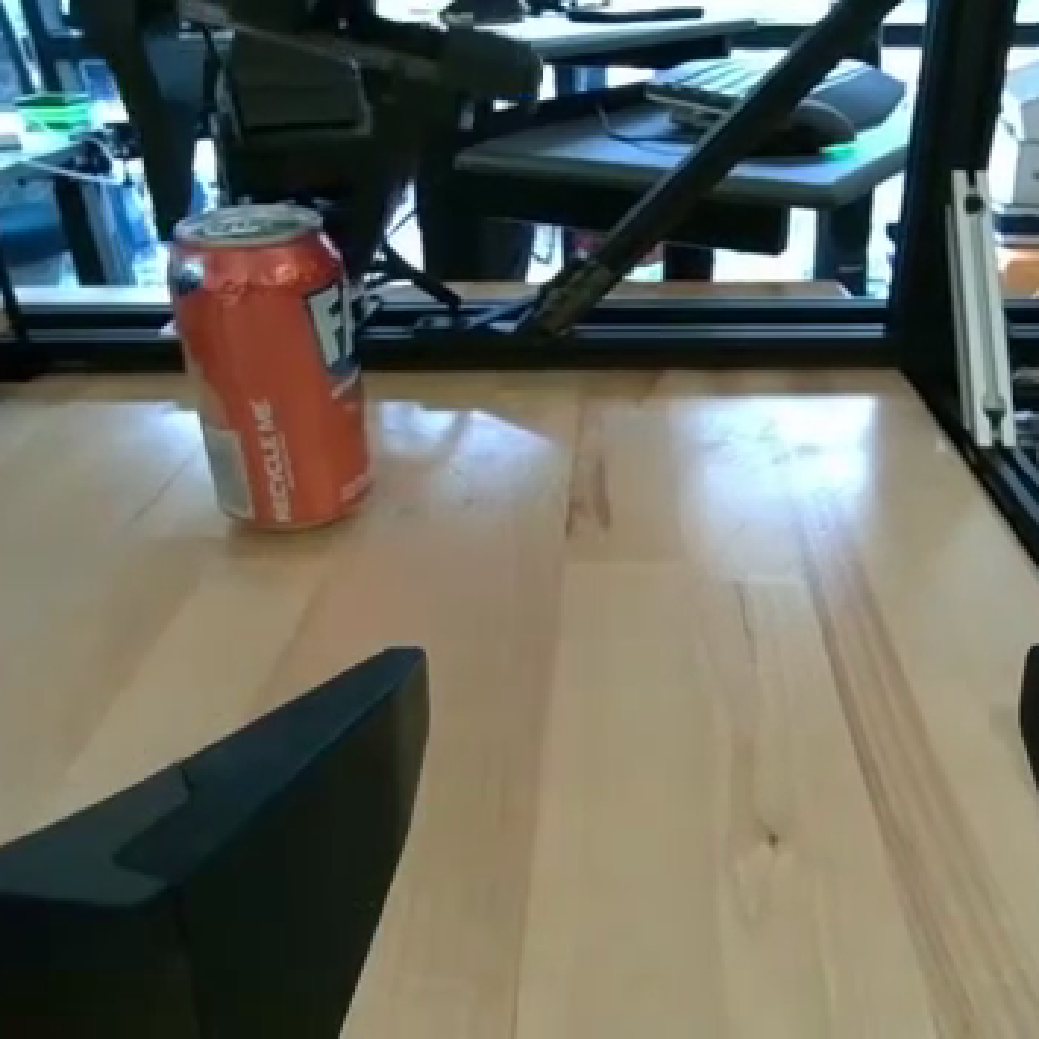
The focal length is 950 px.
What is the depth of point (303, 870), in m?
0.08
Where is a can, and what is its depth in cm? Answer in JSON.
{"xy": [271, 365], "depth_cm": 35.6}
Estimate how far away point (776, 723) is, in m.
0.30
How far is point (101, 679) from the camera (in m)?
0.32
